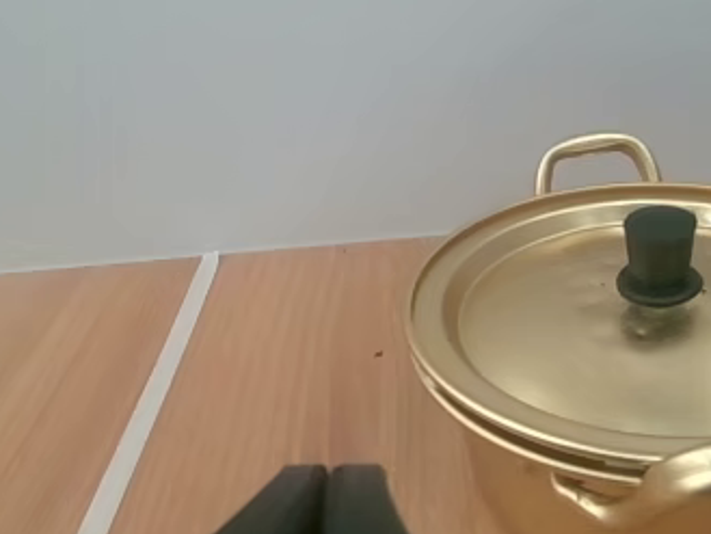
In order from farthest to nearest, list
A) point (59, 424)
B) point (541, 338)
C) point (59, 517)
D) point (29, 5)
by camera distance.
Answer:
point (29, 5)
point (59, 424)
point (59, 517)
point (541, 338)

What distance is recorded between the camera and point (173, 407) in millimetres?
385

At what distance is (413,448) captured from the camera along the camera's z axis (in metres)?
0.335

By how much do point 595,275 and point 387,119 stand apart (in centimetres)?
21.0

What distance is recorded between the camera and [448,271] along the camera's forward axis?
12.18 inches

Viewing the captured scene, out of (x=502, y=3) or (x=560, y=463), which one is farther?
(x=502, y=3)

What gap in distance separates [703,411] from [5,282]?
1.412 feet

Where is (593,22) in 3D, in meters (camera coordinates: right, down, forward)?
(0.124, -0.127, 0.432)

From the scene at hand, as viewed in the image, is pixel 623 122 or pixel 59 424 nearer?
pixel 59 424

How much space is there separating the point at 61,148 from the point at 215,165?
0.284 feet

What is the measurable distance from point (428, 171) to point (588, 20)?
0.119 m

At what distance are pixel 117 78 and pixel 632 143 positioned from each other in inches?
10.86

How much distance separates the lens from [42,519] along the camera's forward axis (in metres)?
0.332

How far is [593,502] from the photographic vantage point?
0.726 ft

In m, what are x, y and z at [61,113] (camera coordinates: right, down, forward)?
(-0.161, -0.084, 0.482)

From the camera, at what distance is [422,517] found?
301mm

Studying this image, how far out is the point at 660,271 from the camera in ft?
0.854

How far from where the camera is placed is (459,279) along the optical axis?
0.305 m

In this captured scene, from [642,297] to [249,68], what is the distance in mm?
273

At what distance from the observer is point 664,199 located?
336 millimetres

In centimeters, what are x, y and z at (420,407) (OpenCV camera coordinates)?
(2.8, 6.0, 35.8)

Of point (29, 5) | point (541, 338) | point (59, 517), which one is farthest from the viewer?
point (29, 5)

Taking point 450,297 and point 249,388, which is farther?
point 249,388
